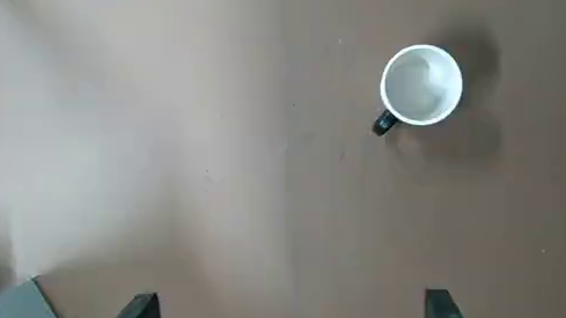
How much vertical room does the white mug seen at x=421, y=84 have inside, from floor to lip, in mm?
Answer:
79 mm
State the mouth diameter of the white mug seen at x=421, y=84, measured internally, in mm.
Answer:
89 mm
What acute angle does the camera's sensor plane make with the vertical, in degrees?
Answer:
80 deg
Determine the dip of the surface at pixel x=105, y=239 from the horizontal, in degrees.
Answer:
0 deg
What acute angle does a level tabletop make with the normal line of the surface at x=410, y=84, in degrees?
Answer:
82 deg
